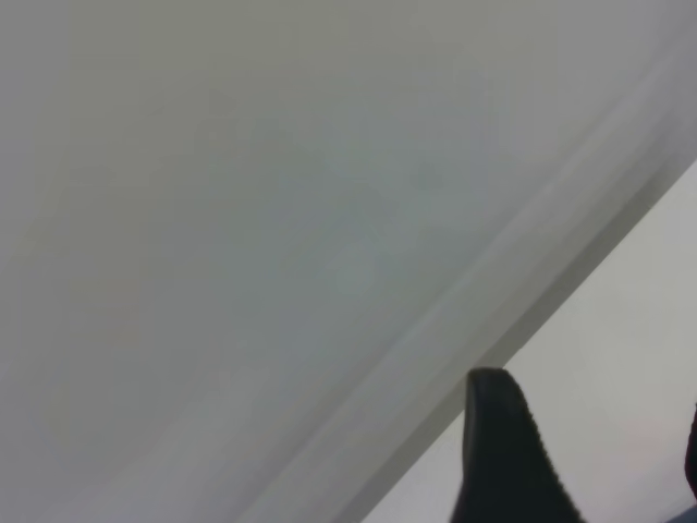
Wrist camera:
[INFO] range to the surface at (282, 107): 0.389 m
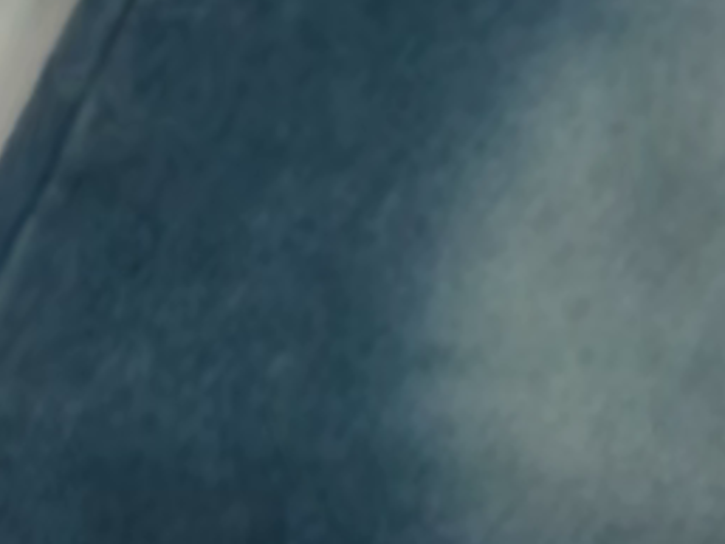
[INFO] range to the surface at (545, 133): 0.321 m
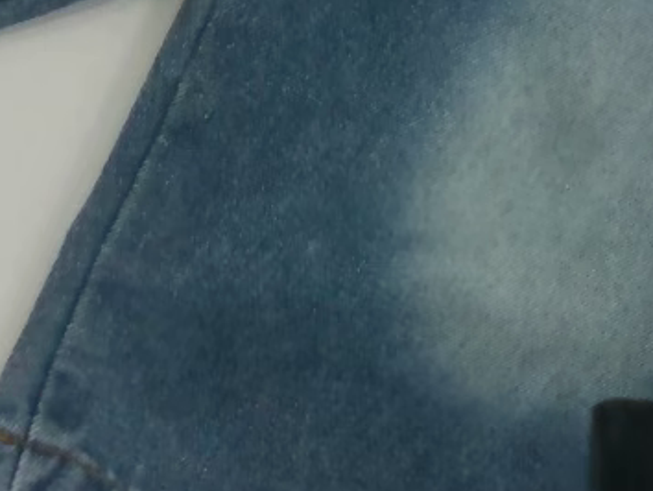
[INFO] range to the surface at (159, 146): 0.314 m
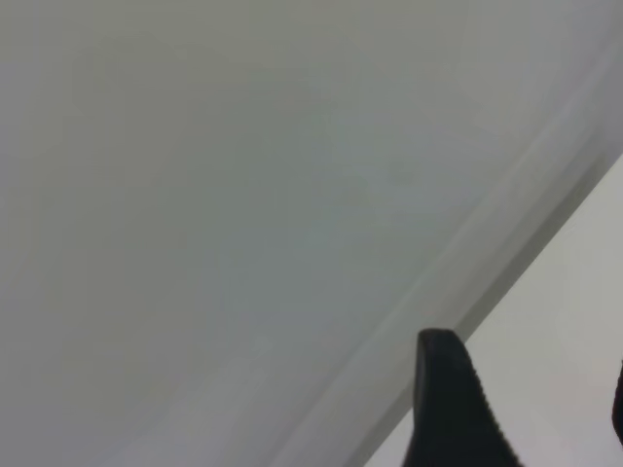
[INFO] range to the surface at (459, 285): 0.692 m
